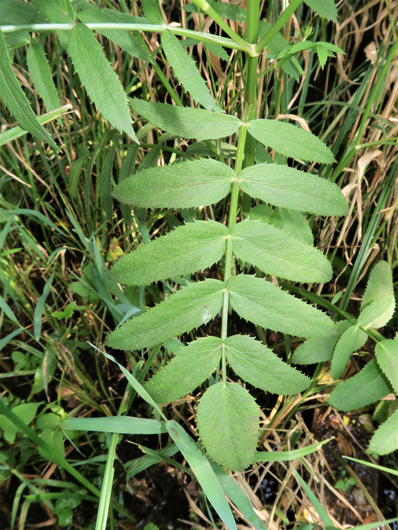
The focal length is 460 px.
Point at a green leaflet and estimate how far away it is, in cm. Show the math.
Location: (177, 185)
Edges: (113, 193), (234, 177)
Apparent size = √((234 − 113)² + (193 − 177)²) = 122 px
Real size ≈ 7.7 cm
Distance = focal length × real size ÷ apparent size = 460 × 7.7 ÷ 122 = 29.0 cm
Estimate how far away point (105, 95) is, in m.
0.24
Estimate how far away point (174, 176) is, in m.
0.29
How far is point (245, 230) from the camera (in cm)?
28.6
